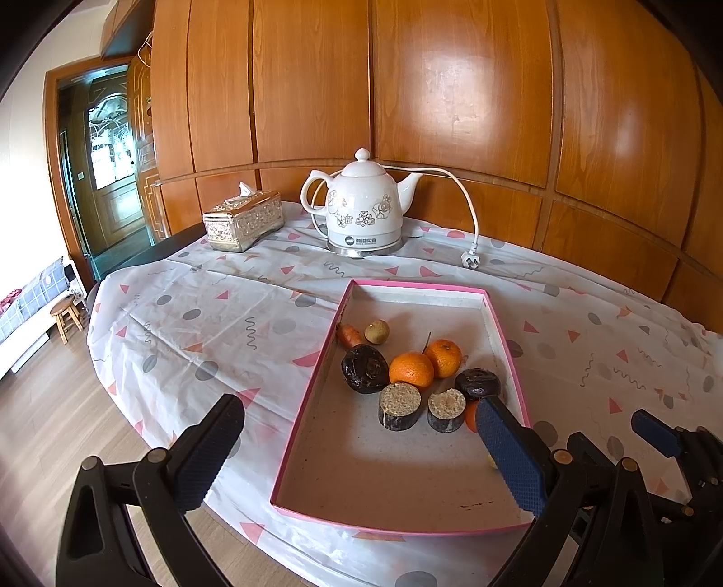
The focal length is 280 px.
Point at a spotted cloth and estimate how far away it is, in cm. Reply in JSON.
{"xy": [192, 327], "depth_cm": 34.8}
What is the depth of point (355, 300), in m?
0.379
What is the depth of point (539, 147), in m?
0.372
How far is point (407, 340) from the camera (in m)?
0.313
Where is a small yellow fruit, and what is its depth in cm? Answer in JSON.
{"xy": [377, 331], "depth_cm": 29.9}
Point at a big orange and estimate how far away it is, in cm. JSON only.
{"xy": [410, 367], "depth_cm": 23.3}
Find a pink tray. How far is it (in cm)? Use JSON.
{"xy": [355, 473], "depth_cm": 19.0}
